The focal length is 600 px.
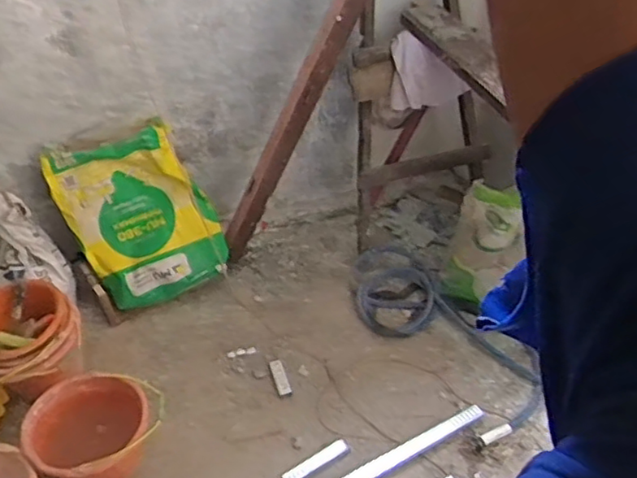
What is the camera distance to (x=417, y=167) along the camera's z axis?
1.758 m

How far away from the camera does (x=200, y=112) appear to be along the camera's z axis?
185.4 centimetres

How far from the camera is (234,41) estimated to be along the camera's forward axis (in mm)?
1774

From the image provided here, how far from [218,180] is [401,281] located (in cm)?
72.3

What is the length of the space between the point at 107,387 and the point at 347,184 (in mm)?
1065

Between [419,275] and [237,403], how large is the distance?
69.4 cm

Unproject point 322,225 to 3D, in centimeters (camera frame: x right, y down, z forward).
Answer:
(1.7, -5.0, 221.6)

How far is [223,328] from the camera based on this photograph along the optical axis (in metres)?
1.851

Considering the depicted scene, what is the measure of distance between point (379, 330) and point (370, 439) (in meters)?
0.345

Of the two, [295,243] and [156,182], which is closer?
[156,182]

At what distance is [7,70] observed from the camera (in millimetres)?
1598

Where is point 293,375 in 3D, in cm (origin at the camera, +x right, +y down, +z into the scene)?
(-7.1, 39.1, 172.2)

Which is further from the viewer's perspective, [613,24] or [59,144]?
[59,144]

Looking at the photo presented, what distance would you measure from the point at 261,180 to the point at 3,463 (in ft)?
3.312

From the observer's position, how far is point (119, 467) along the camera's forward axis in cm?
153.3

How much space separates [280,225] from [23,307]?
0.916 m

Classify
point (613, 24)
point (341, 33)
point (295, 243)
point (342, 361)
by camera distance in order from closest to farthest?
point (613, 24), point (341, 33), point (342, 361), point (295, 243)

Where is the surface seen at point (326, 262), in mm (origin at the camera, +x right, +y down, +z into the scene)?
(26, 78, 2017)

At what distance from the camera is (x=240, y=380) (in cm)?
171.4

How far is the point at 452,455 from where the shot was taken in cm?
151.4

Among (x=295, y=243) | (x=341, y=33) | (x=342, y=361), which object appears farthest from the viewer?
(x=295, y=243)

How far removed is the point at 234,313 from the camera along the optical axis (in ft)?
6.210

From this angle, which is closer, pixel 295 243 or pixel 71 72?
pixel 71 72
